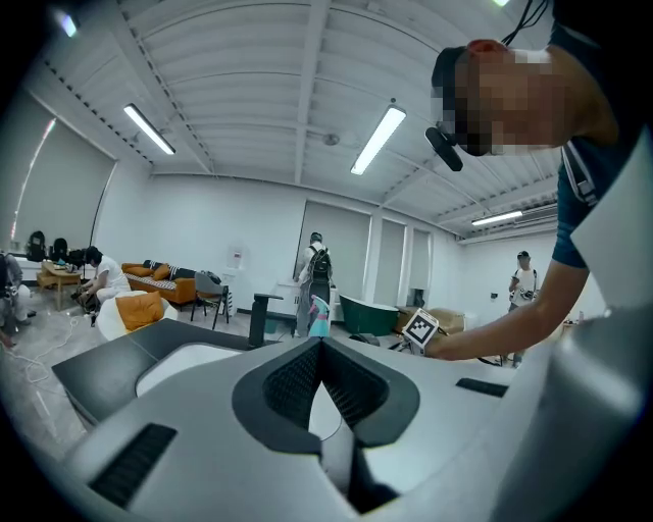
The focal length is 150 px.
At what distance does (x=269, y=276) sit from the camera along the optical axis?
3.00 metres

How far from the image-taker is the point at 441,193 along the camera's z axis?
102.11 inches

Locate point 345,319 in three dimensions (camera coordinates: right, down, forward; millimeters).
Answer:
(384, 1122, 2871)

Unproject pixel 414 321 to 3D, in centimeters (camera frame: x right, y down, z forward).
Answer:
(21.7, 14.6, 33.1)

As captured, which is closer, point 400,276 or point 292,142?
point 292,142

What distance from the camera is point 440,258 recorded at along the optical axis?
3901mm

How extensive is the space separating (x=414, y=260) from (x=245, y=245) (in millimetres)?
4126

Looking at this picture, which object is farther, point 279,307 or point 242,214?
point 242,214

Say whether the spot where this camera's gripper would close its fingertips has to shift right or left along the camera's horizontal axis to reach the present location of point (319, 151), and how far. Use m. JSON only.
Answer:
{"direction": "left", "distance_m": 0.100}

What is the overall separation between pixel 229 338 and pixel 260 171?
3290mm

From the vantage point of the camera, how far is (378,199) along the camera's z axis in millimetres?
3262

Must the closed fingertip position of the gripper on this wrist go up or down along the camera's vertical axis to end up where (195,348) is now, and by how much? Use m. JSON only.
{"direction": "down", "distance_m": 0.230}

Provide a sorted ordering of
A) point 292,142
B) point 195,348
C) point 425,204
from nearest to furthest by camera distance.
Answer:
point 195,348 < point 292,142 < point 425,204

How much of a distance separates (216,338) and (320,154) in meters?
2.75

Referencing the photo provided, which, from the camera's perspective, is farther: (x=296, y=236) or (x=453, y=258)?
(x=453, y=258)

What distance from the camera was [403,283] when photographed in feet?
12.01

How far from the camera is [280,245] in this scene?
3081 millimetres

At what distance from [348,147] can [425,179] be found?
1.41 meters

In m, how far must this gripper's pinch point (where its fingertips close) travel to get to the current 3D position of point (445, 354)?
0.37

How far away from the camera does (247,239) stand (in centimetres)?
292.0

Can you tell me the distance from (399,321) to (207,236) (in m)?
4.42

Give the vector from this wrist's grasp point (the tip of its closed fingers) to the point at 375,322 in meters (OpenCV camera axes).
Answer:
(0.945, 1.097, 2.613)

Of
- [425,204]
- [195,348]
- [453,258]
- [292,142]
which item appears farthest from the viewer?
[453,258]

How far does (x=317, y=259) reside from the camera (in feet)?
7.05

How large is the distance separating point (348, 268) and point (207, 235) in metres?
3.14

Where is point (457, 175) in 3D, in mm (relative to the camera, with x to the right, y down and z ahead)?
(2290, -1502, 1972)

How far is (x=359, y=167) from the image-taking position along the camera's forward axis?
2.00 meters
